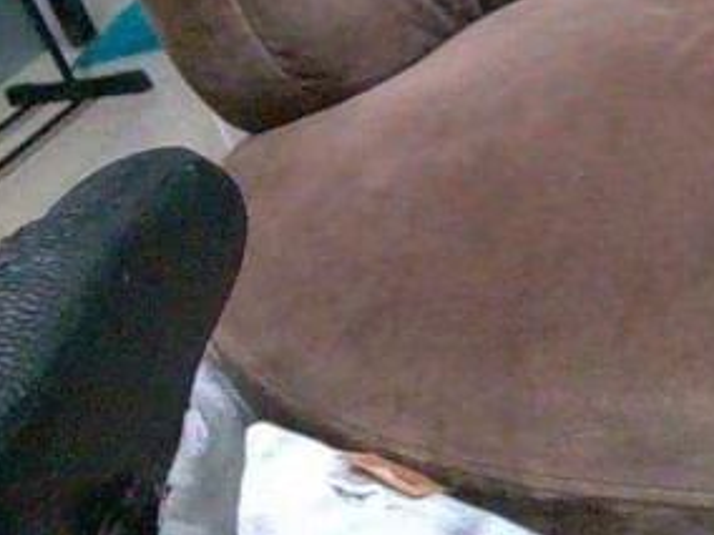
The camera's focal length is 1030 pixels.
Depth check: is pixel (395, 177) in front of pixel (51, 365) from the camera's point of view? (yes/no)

No.

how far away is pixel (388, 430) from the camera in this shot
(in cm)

49 cm.

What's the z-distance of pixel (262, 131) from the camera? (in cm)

77 cm.

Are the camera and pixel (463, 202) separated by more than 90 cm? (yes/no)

No.

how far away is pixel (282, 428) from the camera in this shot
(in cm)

55 cm.

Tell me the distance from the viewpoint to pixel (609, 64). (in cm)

58 cm.

